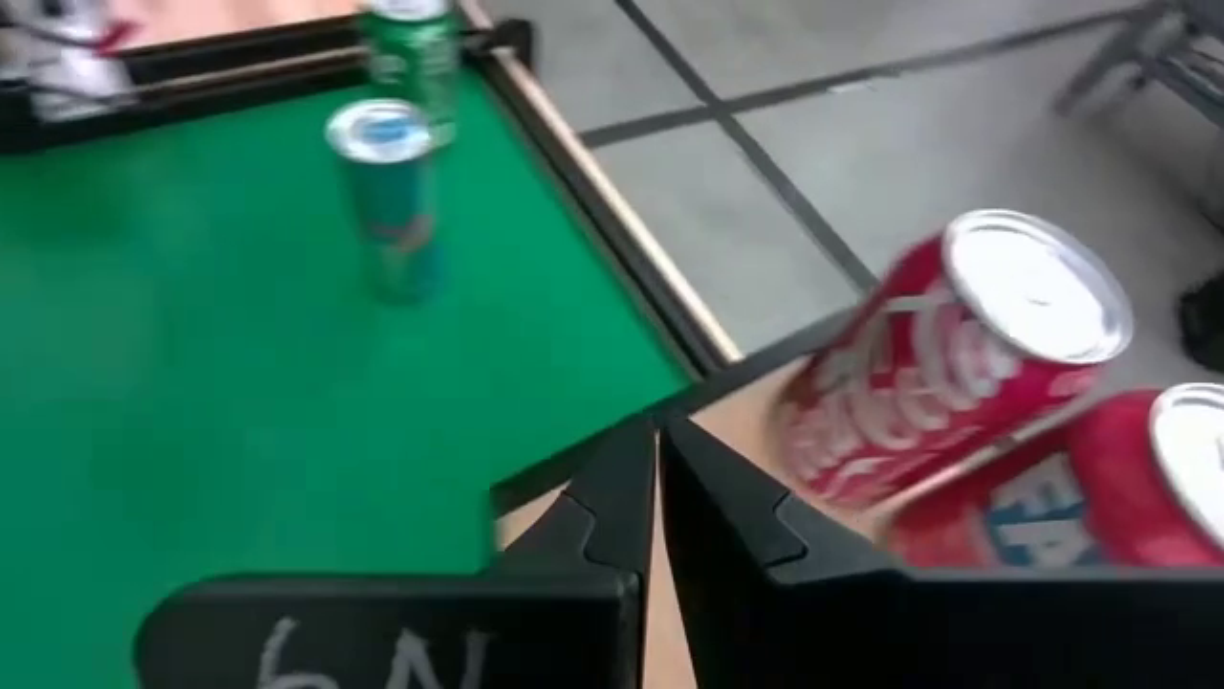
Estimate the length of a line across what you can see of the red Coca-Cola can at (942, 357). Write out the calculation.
Real span ≈ 5.9 cm
Edges: (888, 276), (995, 436)
Span in the image = √((995 - 888)² + (436 - 276)²) = 192 px
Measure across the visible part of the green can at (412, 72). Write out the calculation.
Real span ≈ 6.1 cm
Edges: (370, 72), (456, 72)
Span in the image = 456 - 370 = 86 px
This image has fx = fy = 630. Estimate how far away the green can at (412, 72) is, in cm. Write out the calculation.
Distance from the camera = focal length · real span / span in the image = 630 · 6.1 / 86 = 44.7 cm
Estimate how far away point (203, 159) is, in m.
0.47
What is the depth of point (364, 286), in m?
0.45
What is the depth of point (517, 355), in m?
0.44
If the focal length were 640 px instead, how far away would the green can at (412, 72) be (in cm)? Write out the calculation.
Distance from the camera = focal length · real span / span in the image = 640 · 6.1 / 86 = 45.4 cm
